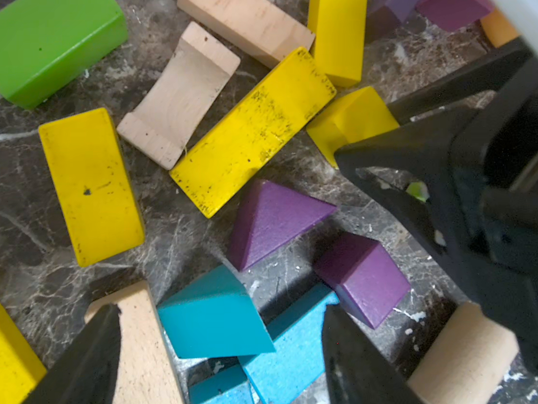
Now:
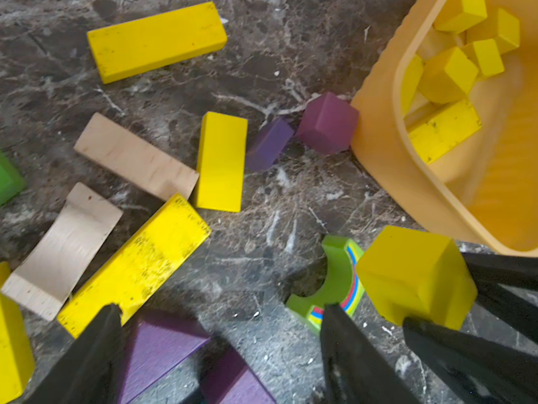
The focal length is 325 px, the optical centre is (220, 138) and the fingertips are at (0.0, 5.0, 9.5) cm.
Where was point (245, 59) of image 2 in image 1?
out of view
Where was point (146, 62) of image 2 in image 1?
out of view
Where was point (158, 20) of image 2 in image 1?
out of view
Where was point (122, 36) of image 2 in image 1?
out of view
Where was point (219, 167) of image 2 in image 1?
[337, 28]
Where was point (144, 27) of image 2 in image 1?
out of view
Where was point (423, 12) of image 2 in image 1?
out of view
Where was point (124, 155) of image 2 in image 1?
[233, 5]
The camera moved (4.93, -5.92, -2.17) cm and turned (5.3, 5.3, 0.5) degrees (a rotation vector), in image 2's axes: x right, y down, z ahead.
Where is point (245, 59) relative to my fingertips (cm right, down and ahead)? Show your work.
Match in image 1: out of view, so can't triangulate
Depth by eye ≈ 25.2 cm
Right of the camera ≈ 1.9 cm
Down from the camera ≈ -5.7 cm
Offset = (right, down, depth) - fingertips = (1.9, -5.7, 25.2) - (0.0, 5.0, 9.5) = (1.9, -10.7, 15.7) cm
Between the fingers? no
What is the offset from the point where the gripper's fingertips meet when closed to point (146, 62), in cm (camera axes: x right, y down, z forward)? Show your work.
Match in image 1: out of view, so can't triangulate
Depth by eye ≈ 21.2 cm
Right of the camera ≈ -4.8 cm
Down from the camera ≈ -4.7 cm
Offset = (right, down, depth) - fingertips = (-4.8, -4.7, 21.2) - (0.0, 5.0, 9.5) = (-4.8, -9.7, 11.7) cm
Between the fingers? no
